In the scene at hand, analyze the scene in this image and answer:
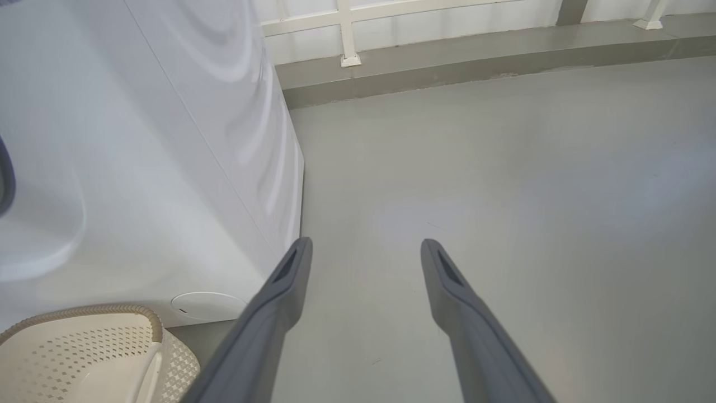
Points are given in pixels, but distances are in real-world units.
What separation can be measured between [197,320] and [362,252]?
28.7 centimetres

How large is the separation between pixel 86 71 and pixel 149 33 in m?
0.060

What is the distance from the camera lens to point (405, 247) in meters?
0.495

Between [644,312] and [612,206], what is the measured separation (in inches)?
8.11

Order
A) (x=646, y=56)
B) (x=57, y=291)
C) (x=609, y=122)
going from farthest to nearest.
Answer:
(x=646, y=56) → (x=609, y=122) → (x=57, y=291)

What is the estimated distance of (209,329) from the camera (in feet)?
1.394

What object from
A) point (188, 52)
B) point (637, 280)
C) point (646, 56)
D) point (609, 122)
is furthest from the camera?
point (646, 56)

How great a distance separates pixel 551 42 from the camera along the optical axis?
2.858ft

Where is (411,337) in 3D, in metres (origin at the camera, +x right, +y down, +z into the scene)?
(0.077, 0.196, 0.387)

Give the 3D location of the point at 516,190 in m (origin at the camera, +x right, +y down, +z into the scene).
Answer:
(0.321, -0.021, 0.549)

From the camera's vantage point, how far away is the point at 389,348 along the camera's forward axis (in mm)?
381

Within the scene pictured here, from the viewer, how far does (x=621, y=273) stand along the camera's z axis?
0.398 meters

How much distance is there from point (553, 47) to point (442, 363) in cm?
99.4

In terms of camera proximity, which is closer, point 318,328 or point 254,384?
point 254,384

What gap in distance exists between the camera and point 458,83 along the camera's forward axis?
2.899ft

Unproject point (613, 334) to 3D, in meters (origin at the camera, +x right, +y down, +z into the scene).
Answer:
(0.340, 0.179, 0.345)

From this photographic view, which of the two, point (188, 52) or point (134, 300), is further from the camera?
point (134, 300)

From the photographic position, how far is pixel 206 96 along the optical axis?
10.52 inches

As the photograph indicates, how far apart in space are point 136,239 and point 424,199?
473 mm

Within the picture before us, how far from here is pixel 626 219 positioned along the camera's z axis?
0.460 m

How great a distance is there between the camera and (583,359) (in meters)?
0.333

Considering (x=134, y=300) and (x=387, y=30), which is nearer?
(x=134, y=300)

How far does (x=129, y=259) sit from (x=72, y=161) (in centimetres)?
13.4
